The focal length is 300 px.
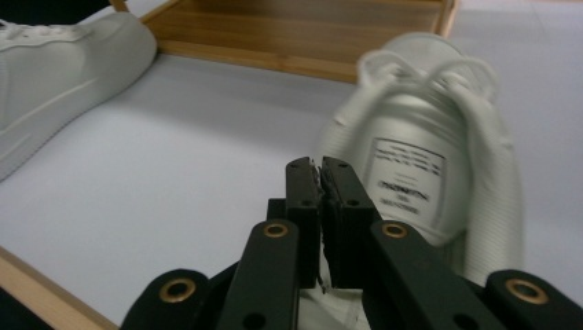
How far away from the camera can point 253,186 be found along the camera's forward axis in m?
0.237

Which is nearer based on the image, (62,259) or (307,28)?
(62,259)

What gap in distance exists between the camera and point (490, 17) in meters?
0.361

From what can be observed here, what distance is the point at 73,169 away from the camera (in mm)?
278

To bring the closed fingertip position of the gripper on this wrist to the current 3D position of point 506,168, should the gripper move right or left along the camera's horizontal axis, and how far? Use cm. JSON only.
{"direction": "right", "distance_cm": 7.3}

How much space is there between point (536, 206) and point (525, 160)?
42 millimetres

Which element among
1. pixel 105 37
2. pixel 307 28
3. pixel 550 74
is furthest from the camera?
pixel 307 28

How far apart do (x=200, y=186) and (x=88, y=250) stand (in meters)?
0.091

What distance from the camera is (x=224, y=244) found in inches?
8.15

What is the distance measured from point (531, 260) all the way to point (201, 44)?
398 mm

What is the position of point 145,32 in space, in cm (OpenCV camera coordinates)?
(-18.5, -16.8, 37.8)

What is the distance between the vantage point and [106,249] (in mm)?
216

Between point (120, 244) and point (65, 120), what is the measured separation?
19.0 centimetres

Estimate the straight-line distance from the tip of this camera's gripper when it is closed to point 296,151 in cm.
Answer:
14.4

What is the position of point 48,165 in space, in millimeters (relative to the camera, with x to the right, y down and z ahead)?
(-234, 1, 286)

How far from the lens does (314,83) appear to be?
0.317 metres

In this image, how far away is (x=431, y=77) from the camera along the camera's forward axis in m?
0.145

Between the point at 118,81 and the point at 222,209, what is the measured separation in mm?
234

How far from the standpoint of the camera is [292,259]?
62 mm

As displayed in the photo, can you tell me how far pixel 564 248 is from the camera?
175 millimetres

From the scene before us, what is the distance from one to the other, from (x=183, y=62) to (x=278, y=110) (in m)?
0.171

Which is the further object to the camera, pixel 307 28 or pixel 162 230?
pixel 307 28

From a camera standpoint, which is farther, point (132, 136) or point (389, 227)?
point (132, 136)

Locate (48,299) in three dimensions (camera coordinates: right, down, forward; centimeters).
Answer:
(-16.0, 8.9, 19.7)

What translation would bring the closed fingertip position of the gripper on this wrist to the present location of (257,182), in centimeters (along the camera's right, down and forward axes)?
(-3.5, 0.8, 12.7)

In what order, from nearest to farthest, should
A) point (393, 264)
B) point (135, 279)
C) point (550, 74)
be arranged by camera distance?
point (393, 264) < point (135, 279) < point (550, 74)

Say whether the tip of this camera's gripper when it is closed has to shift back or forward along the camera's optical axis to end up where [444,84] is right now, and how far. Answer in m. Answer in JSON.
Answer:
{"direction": "forward", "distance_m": 0.027}
